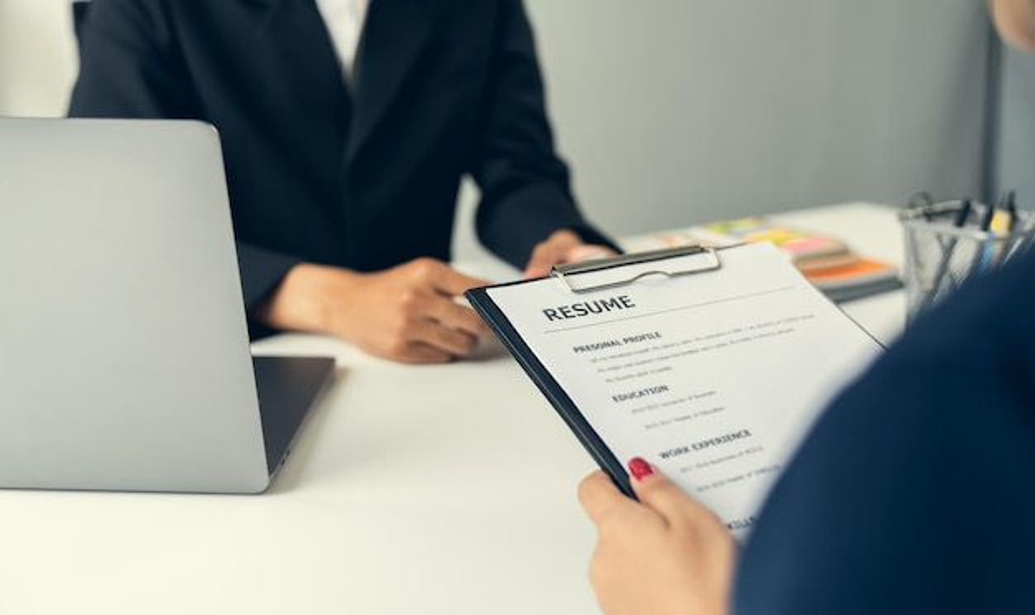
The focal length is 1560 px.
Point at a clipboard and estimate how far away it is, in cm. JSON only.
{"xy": [670, 346], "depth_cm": 103.1}
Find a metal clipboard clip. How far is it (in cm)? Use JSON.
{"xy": [639, 266], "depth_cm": 108.5}
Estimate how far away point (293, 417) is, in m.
1.156
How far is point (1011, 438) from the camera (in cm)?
62.8
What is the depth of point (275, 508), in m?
1.040
